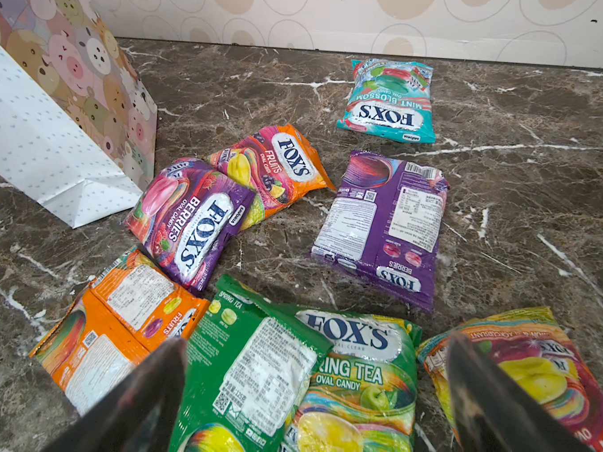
<question>With the gripper opened to 3 inches, will the purple packet at <379, 232> fit between the fingers?
Options: Yes | No</question>
<answer>No</answer>
<question>Depth-wise, which is further back, the purple packet at <379, 232> or the green packet at <255, 354>?
Options: the green packet | the purple packet</question>
<answer>the purple packet</answer>
<question>What's the distance from my viewpoint to the red-yellow packet at <272, 162>?
Options: 23.6 inches | 10.2 inches | 35.9 inches | 15.5 inches</question>
<answer>15.5 inches</answer>
